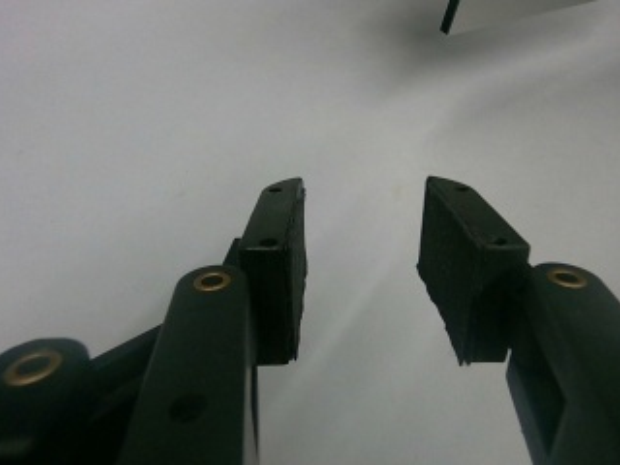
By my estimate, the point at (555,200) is 19.0 centimetres from the camera.
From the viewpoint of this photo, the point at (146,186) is 16.8 centimetres away.
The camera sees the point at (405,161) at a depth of 18.9 centimetres.
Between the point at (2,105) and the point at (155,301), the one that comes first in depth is the point at (155,301).
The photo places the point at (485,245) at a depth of 7.3 centimetres.
